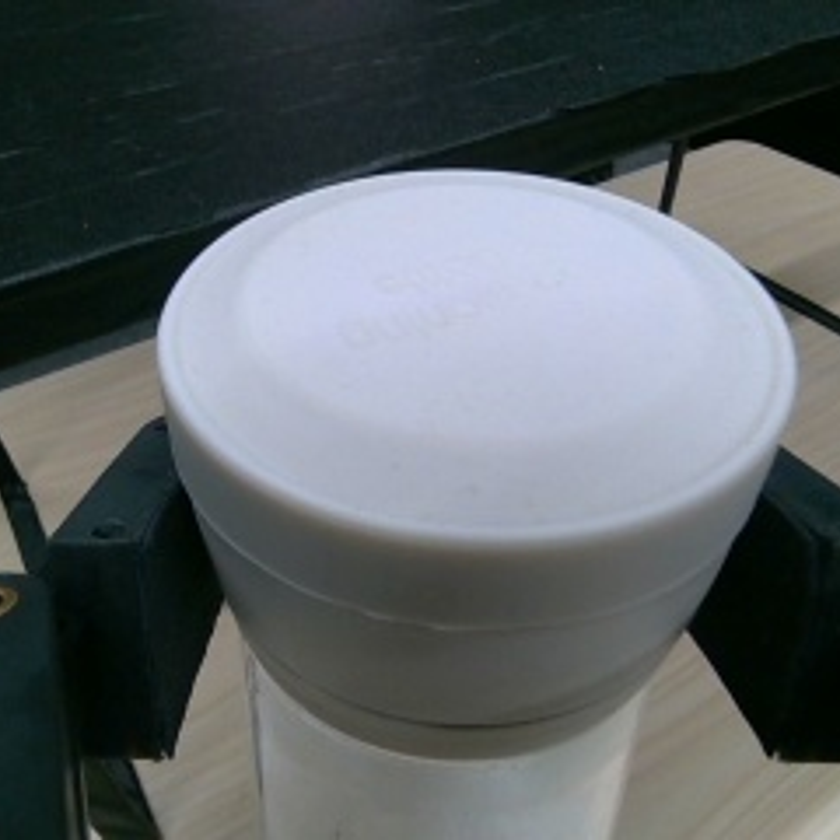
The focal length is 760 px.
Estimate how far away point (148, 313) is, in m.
0.133
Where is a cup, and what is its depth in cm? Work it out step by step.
Position in the image: (481, 369)
Endpoints: (197, 505), (750, 505)
Apparent size = 750 − 197 = 553 px
True size ≈ 4.7 cm
Depth = focal length × true size / apparent size = 760 × 4.7 / 553 = 6.5 cm
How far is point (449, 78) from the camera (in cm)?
17.3
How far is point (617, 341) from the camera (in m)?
0.068
